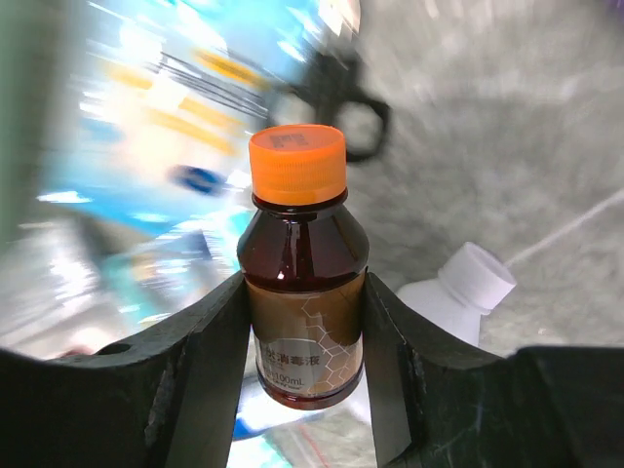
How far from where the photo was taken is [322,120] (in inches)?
6.91

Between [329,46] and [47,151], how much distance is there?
0.153m

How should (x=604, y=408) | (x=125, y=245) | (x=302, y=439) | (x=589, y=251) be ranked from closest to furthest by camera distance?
(x=604, y=408) → (x=589, y=251) → (x=125, y=245) → (x=302, y=439)

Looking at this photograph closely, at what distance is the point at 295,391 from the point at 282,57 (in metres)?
0.136

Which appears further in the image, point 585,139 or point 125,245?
point 125,245

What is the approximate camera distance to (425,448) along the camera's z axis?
64 millimetres

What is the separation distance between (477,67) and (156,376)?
0.169 meters

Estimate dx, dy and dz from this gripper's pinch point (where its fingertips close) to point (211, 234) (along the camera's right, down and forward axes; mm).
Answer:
(-53, -17, 58)

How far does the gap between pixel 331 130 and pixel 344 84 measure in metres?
0.062

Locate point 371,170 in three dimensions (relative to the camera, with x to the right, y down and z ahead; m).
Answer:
(0.026, -0.030, 0.188)

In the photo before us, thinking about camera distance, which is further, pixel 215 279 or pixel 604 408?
pixel 215 279

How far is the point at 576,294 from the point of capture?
202mm

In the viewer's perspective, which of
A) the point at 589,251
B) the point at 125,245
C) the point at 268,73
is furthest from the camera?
the point at 125,245

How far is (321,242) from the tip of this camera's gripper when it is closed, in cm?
4.0

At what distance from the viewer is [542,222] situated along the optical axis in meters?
0.189

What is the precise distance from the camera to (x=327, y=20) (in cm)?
16.1

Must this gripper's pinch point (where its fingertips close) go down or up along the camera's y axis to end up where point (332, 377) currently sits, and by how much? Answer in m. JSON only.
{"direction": "down", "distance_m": 0.032}

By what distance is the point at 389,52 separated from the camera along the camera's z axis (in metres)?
0.166

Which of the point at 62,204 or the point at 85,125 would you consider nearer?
the point at 85,125

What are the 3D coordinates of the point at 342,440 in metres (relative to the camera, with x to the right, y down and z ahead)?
(0.016, 0.145, 0.265)

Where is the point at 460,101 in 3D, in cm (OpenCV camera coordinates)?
(6.3, -5.8, 17.1)

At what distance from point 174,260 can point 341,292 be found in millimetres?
125

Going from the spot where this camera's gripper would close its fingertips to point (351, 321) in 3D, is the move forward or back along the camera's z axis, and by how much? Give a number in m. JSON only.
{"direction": "back", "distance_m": 0.021}

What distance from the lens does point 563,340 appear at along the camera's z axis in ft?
0.704

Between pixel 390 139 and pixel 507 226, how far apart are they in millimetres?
74

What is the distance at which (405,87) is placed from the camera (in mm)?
171

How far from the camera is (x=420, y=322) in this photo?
3.65 inches
